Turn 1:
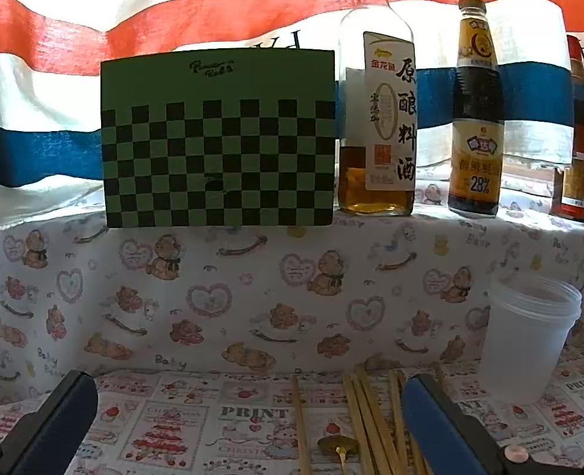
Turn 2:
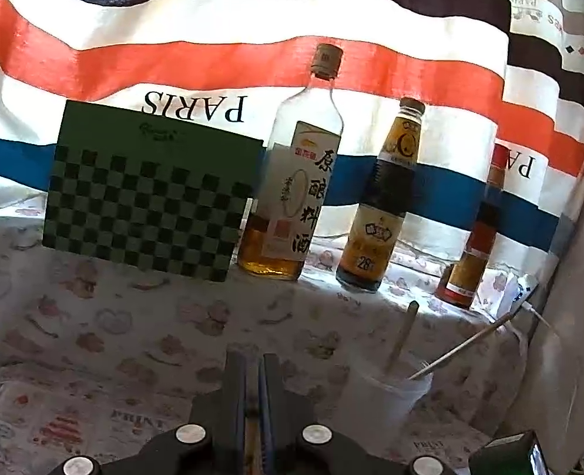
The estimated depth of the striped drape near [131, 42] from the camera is 30.6cm.
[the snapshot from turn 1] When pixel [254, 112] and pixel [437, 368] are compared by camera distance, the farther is pixel [437, 368].
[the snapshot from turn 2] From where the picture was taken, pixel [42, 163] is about 31.0cm away.
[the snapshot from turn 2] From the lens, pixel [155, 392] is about 34.1cm away.
